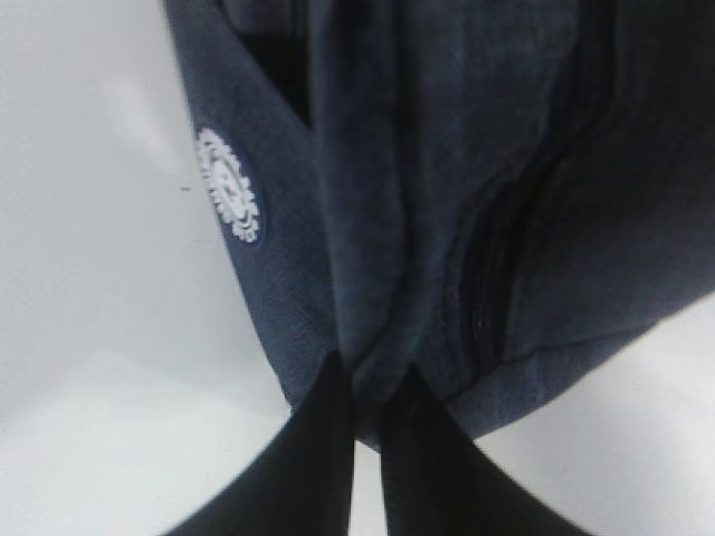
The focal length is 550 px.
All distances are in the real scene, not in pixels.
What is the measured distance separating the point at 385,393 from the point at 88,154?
0.163 meters

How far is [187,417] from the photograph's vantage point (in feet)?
0.615

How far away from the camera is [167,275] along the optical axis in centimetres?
19.9

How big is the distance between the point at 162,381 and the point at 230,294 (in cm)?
3.7

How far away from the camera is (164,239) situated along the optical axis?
0.664ft

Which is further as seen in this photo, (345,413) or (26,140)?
(26,140)

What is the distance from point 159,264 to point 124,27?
0.101 metres

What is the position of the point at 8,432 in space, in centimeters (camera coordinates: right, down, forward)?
(-11.3, 5.9, 17.9)

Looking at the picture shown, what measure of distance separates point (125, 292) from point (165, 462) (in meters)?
0.060

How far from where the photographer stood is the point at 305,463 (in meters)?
0.077

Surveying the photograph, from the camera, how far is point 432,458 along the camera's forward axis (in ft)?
0.258

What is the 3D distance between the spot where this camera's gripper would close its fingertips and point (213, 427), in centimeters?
8.9

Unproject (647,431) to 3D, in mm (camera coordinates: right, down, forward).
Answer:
(109, 69, 210)

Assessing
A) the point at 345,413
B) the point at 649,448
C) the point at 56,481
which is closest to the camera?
the point at 345,413

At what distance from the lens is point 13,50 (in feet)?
0.705

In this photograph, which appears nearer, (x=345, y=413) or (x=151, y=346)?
(x=345, y=413)

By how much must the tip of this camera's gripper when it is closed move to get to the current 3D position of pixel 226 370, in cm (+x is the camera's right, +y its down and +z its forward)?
(-4.9, 1.1, 7.4)

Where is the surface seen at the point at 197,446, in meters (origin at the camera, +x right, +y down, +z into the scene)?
(-0.054, 0.066, 0.185)

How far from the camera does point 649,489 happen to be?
0.203 meters

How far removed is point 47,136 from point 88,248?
4.7 centimetres

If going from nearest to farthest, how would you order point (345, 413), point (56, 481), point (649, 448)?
point (345, 413) < point (56, 481) < point (649, 448)

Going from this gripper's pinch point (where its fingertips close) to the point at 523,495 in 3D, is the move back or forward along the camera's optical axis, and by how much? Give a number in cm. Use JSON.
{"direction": "back", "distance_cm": 5.0}

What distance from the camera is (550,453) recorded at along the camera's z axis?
0.665 feet

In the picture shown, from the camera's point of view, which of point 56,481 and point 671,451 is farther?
point 671,451

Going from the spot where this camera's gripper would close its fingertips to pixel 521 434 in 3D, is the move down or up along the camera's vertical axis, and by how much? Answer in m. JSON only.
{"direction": "down", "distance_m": 0.036}

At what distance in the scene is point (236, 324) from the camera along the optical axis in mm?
199
